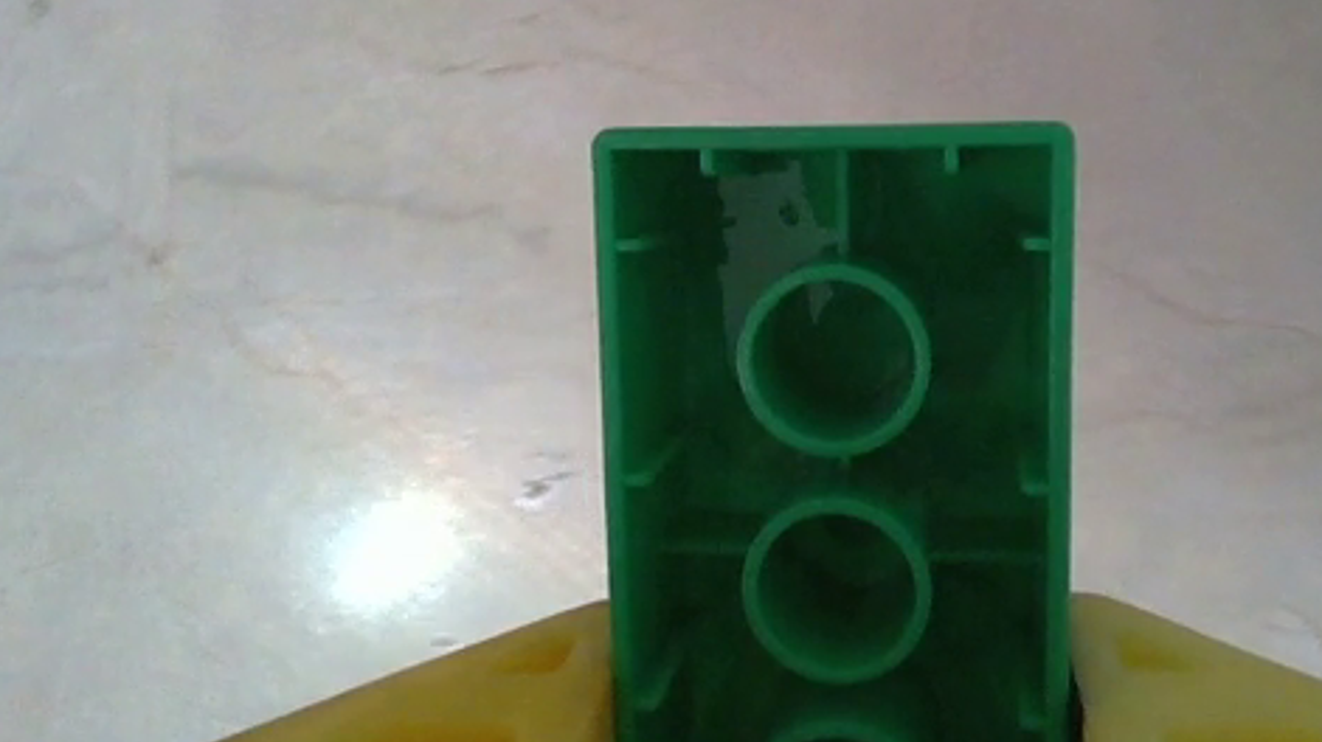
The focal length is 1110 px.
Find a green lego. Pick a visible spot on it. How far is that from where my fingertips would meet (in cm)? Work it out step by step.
Where the fingertips would meet: at (840, 659), depth ≈ 9.3 cm
Green lego: at (839, 307), depth ≈ 8.1 cm
Ahead = object depth - fingertip depth = 8.1 - 9.3 = -1.2 cm
Right of the fingertips ≈ 0.0 cm
Down from the fingertips ≈ -3.0 cm
Straight-line distance = √(ahead² + right² + down²) = √((-1.2)² + 0.0² + (-3.0)²) = 3.2 cm
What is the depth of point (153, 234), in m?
0.21
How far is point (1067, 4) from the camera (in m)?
0.20
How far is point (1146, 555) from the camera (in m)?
0.20
